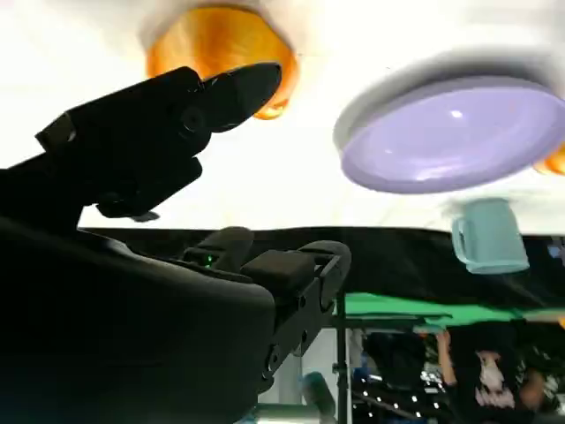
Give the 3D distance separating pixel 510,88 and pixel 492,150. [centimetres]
13.0

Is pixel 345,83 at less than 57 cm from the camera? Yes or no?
Yes

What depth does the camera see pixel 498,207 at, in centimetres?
48.3

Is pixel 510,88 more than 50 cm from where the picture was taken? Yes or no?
No

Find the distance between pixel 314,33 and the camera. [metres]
0.220

